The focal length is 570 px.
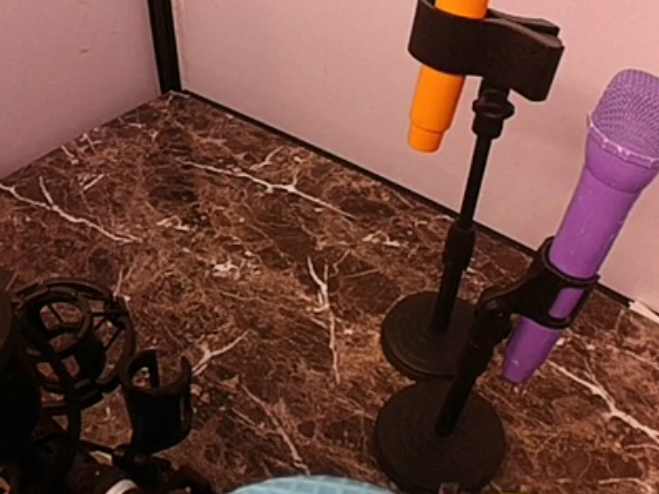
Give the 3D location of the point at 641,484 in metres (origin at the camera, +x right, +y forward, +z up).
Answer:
(0.278, 0.427, -0.213)

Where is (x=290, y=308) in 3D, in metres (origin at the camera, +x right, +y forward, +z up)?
(-0.040, 0.581, -0.063)

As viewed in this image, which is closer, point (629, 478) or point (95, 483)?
point (95, 483)

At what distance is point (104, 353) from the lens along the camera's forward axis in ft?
1.045

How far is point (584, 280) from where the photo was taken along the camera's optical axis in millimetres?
312

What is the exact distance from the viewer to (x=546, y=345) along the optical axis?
14.05 inches

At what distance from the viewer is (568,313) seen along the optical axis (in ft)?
1.088

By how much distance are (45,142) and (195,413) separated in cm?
58.6

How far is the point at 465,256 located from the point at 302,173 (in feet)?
1.133

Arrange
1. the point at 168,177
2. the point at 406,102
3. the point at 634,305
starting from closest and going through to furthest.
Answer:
the point at 634,305 → the point at 406,102 → the point at 168,177

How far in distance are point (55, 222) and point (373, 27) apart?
469 mm

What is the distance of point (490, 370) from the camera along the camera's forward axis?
20.73 inches

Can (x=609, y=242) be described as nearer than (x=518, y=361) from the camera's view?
Yes

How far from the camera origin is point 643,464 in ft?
1.447

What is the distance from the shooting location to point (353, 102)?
74.0 cm

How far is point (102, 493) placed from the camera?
0.685ft

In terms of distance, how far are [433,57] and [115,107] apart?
73.7 cm

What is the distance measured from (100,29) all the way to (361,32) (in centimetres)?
44.9

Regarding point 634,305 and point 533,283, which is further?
point 634,305

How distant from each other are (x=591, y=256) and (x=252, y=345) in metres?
0.343

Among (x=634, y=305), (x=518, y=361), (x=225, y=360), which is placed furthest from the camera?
(x=634, y=305)

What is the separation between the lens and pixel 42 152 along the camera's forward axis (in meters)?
0.844

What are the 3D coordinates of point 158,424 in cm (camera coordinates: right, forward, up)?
(-9.2, 29.0, -9.7)
